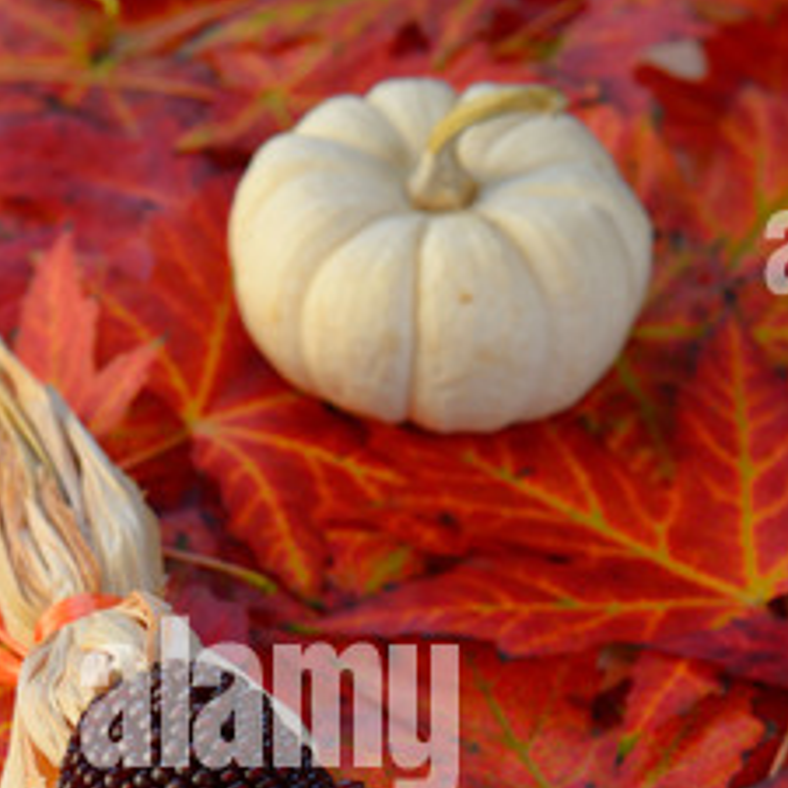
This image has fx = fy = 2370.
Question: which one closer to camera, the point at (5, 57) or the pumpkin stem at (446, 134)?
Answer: The pumpkin stem at (446, 134).

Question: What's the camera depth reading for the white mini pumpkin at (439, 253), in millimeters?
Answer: 446 mm.

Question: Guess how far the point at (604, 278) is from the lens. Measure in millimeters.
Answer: 450 mm.

